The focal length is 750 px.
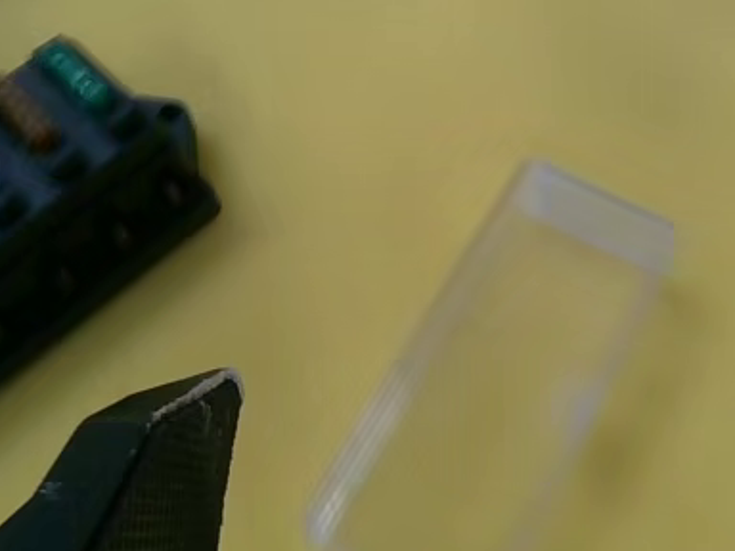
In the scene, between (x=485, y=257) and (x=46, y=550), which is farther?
(x=485, y=257)

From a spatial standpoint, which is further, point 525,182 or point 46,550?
point 525,182

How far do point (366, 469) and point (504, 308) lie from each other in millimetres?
47

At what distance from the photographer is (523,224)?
0.173 meters

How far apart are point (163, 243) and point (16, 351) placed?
0.037 m

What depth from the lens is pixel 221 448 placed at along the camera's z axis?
95mm

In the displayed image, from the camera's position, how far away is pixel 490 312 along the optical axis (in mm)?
163

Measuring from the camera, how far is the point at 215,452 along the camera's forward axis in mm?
92

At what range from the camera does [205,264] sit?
0.581 ft

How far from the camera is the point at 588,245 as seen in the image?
168 mm

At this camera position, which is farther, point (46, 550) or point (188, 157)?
point (188, 157)

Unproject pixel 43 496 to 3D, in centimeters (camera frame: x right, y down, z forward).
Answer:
(-2.8, 1.9, 6.5)

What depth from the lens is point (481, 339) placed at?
16.0 centimetres

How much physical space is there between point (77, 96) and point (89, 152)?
1.4 centimetres

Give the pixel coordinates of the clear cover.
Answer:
[490,389]

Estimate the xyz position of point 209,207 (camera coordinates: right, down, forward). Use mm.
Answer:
(-35, -15, 172)

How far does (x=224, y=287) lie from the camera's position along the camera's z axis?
0.174 m
